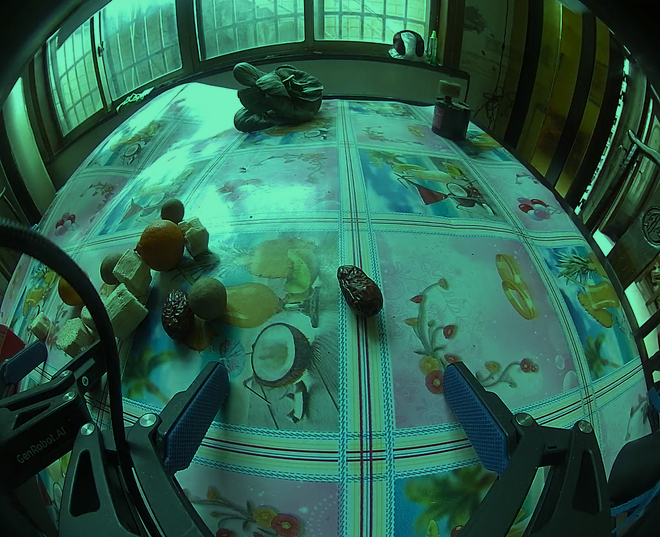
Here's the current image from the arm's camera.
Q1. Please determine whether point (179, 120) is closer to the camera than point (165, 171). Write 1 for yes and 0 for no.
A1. 0

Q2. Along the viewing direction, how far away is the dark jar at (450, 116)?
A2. 10.8 inches.

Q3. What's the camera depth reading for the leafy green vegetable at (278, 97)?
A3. 11.4 inches.

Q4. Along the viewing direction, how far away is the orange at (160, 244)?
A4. 5.1 inches.

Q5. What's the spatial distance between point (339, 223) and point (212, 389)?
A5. 5.2 inches.

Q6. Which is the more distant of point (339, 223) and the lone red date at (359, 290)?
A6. Point (339, 223).

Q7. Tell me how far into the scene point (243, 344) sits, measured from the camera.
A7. 4.8 inches.

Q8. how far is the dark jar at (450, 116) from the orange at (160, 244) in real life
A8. 15.3 inches.

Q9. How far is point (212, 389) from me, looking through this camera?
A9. 3.6 inches.

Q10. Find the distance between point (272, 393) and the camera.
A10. 4.3 inches.

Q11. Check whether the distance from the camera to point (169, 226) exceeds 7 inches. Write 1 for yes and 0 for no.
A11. 0

